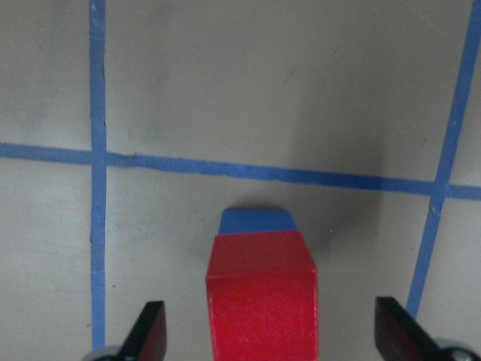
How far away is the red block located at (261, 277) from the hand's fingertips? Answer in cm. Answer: 1.8 centimeters.
